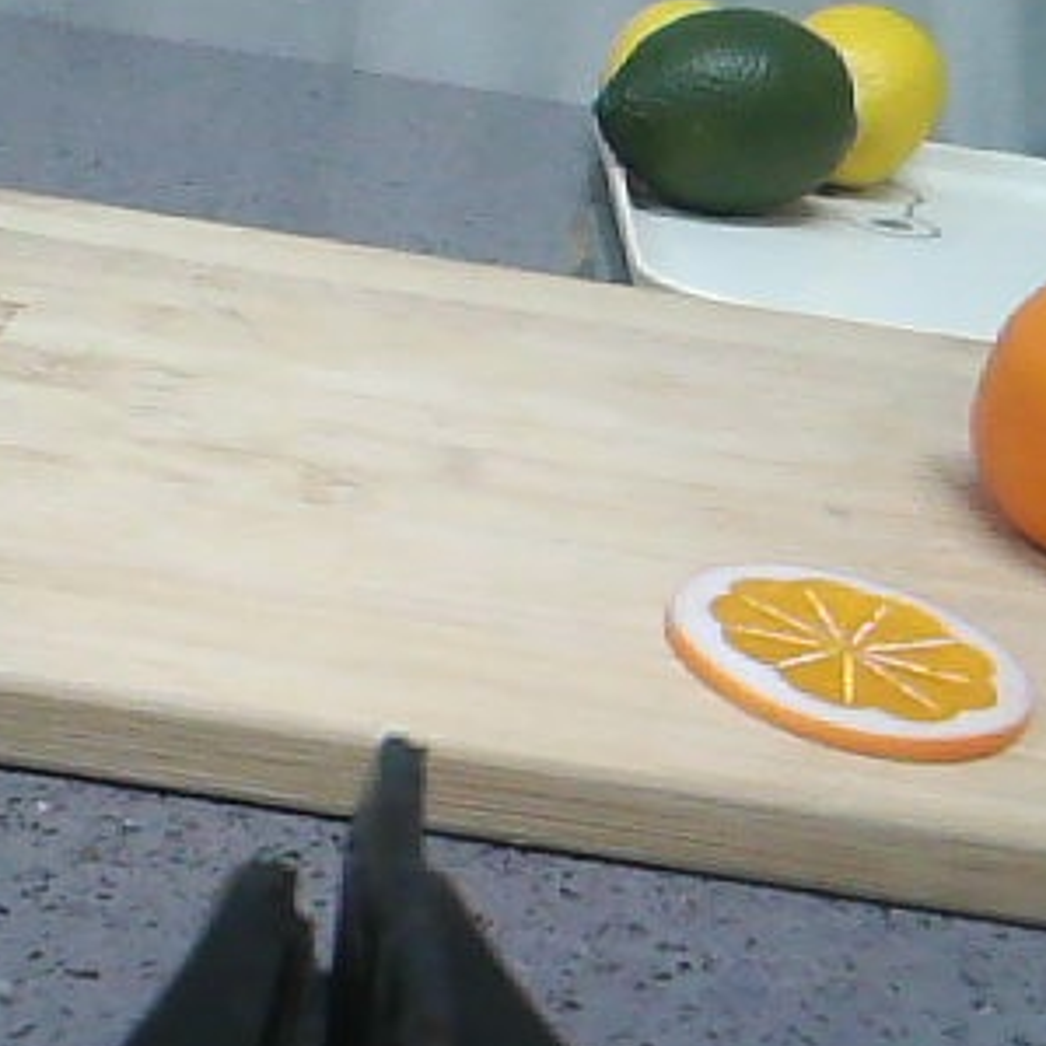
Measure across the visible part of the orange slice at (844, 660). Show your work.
Physical span ≈ 5.8 cm
Opposite edges: (672, 603), (1027, 722)
Span in the image = √((1027 - 672)² + (722 - 603)²) = 374 px
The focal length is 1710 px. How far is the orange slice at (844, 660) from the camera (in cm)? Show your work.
Depth = focal length · physical span / span in the image = 1710 · 5.8 / 374 = 26.5 cm
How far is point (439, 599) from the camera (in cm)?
28.6
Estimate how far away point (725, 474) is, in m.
0.35
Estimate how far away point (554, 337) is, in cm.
41.2
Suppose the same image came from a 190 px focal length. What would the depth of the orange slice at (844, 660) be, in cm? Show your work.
Depth = focal length · physical span / span in the image = 190 · 5.8 / 374 = 2.9 cm
